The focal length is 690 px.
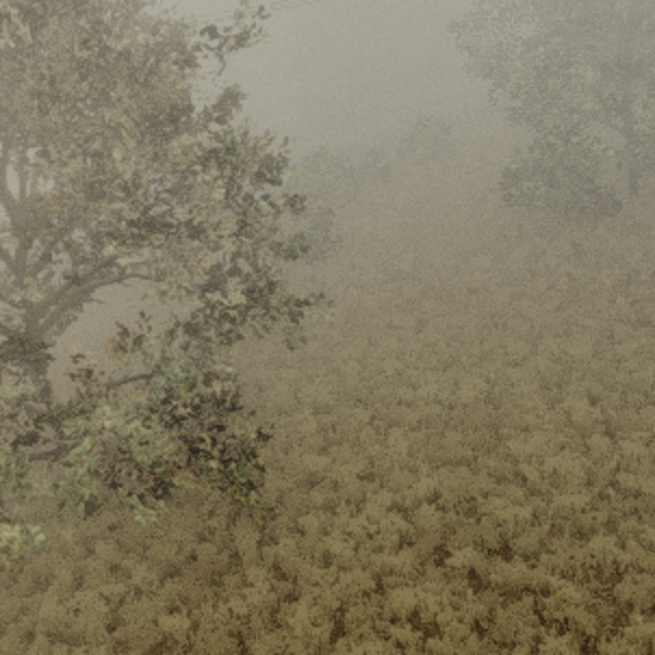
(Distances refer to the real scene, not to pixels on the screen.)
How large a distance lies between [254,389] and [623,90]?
19306 mm

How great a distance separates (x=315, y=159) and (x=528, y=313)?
56.6ft

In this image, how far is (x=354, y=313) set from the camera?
24317 mm

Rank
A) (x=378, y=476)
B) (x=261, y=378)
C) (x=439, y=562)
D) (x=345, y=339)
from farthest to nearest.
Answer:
(x=345, y=339), (x=261, y=378), (x=378, y=476), (x=439, y=562)

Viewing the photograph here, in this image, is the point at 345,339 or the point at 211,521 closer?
the point at 211,521

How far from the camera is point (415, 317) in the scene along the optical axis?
2284 centimetres

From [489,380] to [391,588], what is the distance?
297 inches

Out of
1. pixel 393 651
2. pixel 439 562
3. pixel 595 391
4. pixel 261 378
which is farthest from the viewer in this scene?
pixel 261 378

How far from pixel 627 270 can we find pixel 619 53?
10.5 metres

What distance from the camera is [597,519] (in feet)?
46.3

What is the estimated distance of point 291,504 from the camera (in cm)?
1498

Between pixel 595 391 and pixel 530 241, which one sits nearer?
pixel 595 391

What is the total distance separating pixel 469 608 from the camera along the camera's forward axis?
1264cm

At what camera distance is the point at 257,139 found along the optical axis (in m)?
12.0

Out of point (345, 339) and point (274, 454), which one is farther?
point (345, 339)

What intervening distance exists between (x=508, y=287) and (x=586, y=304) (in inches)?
103

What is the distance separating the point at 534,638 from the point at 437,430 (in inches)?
233

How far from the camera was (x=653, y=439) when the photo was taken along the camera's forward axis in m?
15.7

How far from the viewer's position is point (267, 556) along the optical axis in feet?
46.3

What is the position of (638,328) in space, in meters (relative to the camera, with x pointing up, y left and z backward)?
(0.13, -8.04, -20.65)

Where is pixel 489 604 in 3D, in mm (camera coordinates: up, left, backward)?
(-4459, -2487, -12707)
